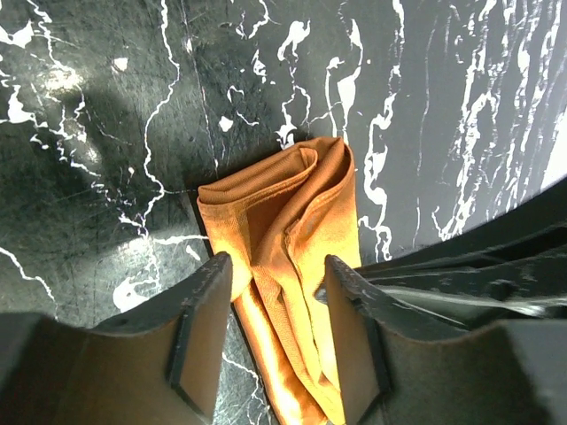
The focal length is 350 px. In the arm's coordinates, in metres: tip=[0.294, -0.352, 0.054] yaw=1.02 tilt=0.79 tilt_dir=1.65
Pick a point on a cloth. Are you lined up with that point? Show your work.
Cloth: at (280, 214)
Going straight down, the gripper lands at: (264, 249)
Offset right in the picture: about 0.012 m
Offset up in the picture: about 0.012 m
Picture right, in the arm's axes = (cos(yaw), sin(yaw)) = (cos(1.02), sin(1.02)) = (0.523, 0.852)
Picture up, in the arm's axes = (-sin(yaw), cos(yaw)) = (-0.852, 0.523)
Move = offset right * picture right + offset up * picture up = 0.012 * (0.523, 0.852) + 0.012 * (-0.852, 0.523) = (-0.004, 0.017) m
Target = tip + move = (0.294, -0.352) + (-0.004, 0.017) = (0.290, -0.335) m
Length of the move = sqrt((-0.004)^2 + 0.017^2) = 0.017 m
Lined up (within 0.02 m)? 0.017 < 0.02, so yes
